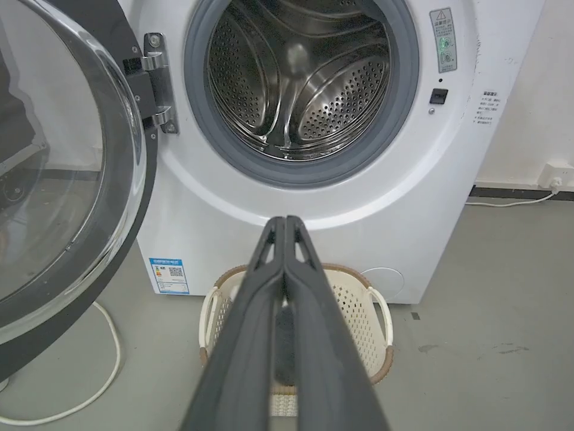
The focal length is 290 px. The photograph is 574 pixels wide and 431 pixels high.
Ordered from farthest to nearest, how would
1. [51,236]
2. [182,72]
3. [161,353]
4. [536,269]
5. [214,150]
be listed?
1. [536,269]
2. [161,353]
3. [214,150]
4. [182,72]
5. [51,236]

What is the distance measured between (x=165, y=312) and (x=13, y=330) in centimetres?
45.3

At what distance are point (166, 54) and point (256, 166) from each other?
209 millimetres

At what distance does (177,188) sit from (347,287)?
14.61 inches

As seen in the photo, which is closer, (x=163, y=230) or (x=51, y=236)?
(x=51, y=236)

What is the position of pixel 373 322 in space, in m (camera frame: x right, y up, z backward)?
(0.151, -0.187, -0.511)

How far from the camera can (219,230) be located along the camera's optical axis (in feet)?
1.824

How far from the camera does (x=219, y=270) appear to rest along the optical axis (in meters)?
0.617

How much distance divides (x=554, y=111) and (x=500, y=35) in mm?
846

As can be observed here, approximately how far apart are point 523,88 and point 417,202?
75.0cm

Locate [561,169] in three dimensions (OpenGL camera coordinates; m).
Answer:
(0.997, 0.166, -1.001)

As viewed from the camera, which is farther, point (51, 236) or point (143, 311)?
point (143, 311)

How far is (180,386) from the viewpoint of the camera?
54.0 centimetres

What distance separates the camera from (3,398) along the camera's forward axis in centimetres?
51.2

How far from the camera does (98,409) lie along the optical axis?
505 mm

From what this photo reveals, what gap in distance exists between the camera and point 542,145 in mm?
988

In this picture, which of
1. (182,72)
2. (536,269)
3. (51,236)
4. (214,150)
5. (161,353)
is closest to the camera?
(51,236)

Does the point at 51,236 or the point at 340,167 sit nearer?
the point at 51,236

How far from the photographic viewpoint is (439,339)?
632 mm

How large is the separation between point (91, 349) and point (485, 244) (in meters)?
1.078

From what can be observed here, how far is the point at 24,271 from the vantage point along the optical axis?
12.29 inches

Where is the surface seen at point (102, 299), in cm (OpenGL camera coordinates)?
(-43.9, -19.9, -69.8)

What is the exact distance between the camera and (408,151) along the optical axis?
472 mm
